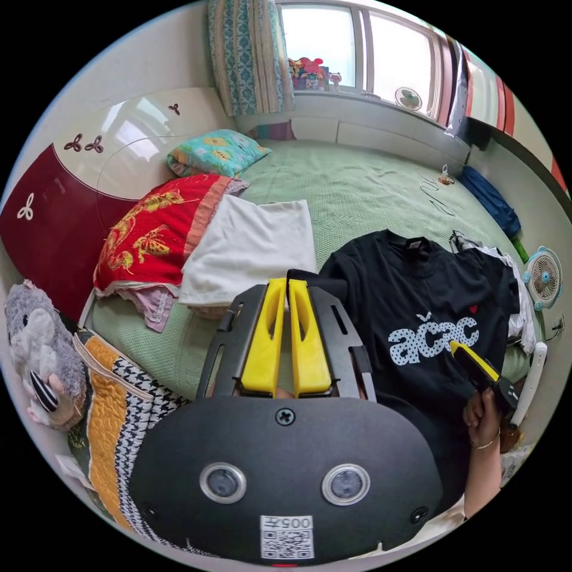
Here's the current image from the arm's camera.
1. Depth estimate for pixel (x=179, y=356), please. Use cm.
about 32.6 cm
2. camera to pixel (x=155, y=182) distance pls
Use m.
about 0.549 m
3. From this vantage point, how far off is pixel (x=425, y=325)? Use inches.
about 13.2 in
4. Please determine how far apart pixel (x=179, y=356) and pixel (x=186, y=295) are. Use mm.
about 157 mm
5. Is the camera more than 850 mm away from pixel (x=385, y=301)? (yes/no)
no
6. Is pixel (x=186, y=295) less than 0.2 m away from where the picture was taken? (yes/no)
no
